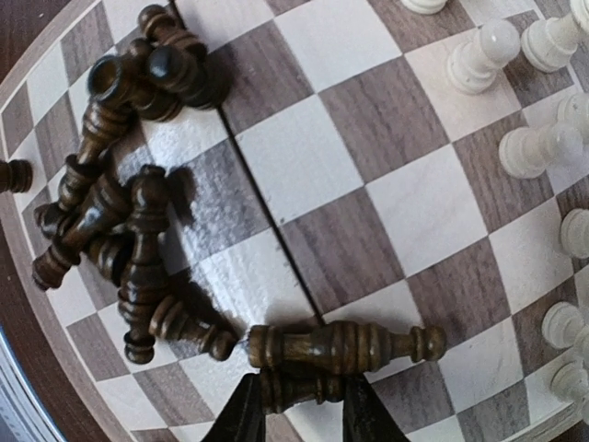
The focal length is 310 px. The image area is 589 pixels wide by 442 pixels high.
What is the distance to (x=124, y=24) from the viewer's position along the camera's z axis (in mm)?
94

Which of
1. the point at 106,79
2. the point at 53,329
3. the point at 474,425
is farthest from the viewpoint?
the point at 53,329

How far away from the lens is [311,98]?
88 millimetres

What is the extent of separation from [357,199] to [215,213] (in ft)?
0.143

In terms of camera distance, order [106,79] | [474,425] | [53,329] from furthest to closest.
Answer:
[53,329] → [474,425] → [106,79]

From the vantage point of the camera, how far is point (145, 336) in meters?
0.093

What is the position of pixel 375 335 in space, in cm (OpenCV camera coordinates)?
(2.2, 3.3, 8.2)

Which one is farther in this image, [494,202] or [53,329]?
[53,329]

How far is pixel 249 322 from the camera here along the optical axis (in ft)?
0.322

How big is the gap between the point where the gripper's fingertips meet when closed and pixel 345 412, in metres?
0.016

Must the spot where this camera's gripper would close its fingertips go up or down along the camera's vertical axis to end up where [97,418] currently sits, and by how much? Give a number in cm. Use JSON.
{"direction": "down", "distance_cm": 5.4}

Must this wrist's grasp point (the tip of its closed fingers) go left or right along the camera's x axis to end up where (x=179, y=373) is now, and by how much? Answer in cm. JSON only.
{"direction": "left", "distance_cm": 4.8}

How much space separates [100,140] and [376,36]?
95mm

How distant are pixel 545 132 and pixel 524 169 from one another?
17 millimetres

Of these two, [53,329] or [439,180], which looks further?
[53,329]

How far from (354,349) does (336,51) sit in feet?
0.288

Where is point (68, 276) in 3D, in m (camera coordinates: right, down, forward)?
(-0.102, 0.026, 0.111)

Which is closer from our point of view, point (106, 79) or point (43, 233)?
point (106, 79)

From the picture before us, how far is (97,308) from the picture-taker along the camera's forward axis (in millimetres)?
110

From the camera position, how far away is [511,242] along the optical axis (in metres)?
0.084

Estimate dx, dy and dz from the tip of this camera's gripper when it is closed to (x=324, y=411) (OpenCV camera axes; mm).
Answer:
(7, 15, 6)

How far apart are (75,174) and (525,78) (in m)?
0.156

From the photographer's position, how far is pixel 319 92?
88 mm

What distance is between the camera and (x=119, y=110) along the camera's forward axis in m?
0.085

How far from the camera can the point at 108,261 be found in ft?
0.283

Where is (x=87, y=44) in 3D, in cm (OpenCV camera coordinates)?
(-9.0, -7.4, 9.8)

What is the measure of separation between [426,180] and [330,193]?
0.029 metres
